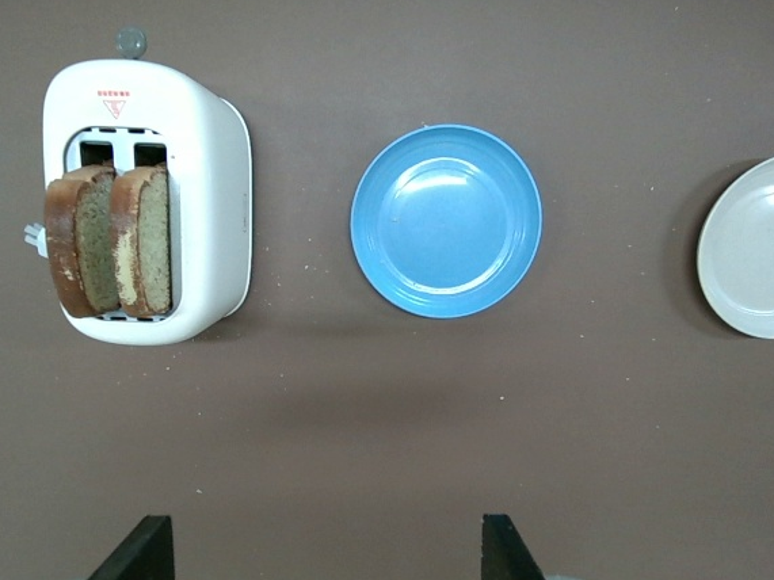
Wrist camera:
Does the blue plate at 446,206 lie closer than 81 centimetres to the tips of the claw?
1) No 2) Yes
2

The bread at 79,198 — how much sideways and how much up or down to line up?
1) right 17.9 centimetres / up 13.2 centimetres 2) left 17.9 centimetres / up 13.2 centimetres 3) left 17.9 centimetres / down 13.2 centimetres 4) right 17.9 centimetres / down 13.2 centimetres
2

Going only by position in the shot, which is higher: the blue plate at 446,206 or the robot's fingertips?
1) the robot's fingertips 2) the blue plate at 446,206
2

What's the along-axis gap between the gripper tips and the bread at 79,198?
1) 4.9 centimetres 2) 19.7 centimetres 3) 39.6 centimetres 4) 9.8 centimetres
2

